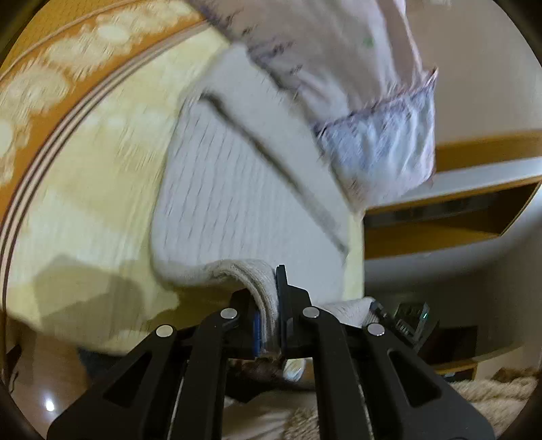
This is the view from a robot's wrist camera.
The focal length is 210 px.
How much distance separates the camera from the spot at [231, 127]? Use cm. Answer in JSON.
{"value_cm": 22.0}
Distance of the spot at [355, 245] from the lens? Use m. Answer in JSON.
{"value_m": 0.702}
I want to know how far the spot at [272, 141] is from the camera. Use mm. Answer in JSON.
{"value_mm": 291}
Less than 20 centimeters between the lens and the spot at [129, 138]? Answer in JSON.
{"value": true}
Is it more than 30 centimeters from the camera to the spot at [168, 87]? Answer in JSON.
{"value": false}
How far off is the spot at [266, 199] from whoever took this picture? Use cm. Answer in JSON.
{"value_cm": 25.6}
